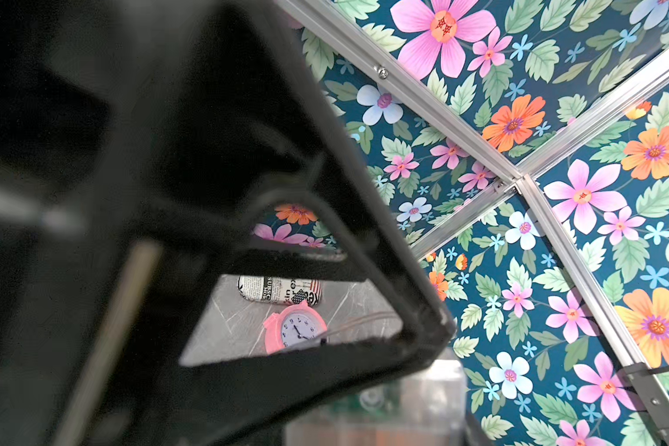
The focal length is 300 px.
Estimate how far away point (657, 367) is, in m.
0.460
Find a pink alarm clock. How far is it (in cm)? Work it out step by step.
Pixel: (296, 325)
Edge pixels: (265, 335), (319, 315)
Span in the image = √((319 - 265)² + (335 - 315)²) = 58 px
Real span ≈ 10.7 cm
Distance = focal length × real span / span in the image = 300 × 10.7 / 58 = 55.3 cm
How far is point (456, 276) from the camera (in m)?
0.754
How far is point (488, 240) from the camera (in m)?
0.707
